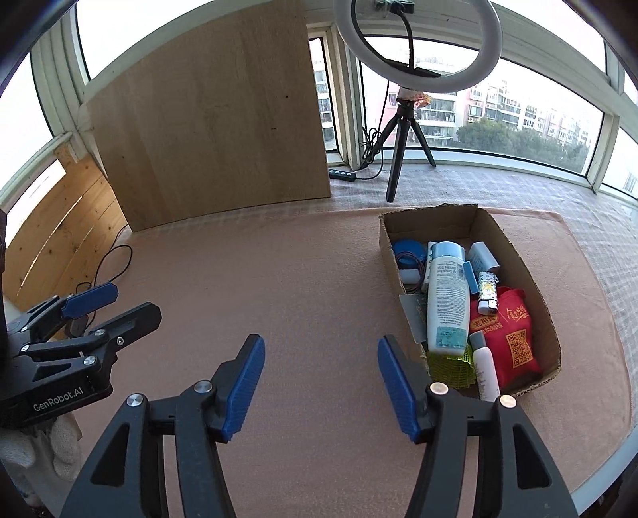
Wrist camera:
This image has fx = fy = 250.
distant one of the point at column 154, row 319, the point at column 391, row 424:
The point at column 391, row 424.
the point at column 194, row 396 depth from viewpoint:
6.7 centimetres.
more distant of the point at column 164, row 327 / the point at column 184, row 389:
The point at column 164, row 327.
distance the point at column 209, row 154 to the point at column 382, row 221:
35.2 centimetres.
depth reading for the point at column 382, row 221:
29.8 centimetres.
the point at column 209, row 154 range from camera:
40.0 centimetres.
